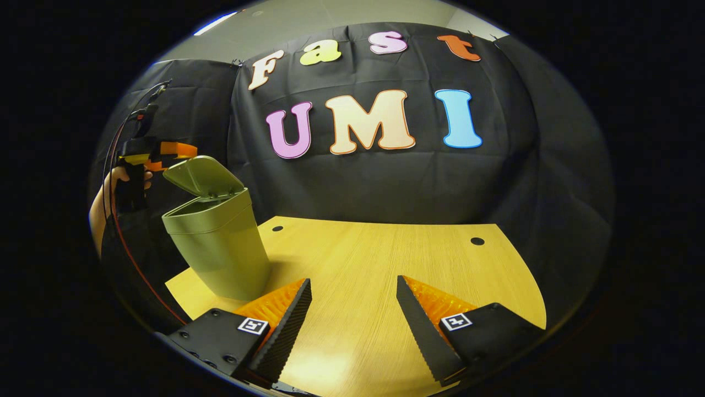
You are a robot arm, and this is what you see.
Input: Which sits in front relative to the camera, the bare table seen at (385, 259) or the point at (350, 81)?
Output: the bare table seen at (385, 259)
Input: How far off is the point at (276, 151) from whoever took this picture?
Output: 82.7 cm
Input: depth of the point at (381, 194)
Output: 73.0 cm
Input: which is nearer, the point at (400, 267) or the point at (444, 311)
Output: the point at (444, 311)
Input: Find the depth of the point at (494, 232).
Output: 52.6 cm
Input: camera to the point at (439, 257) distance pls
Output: 47.1 cm
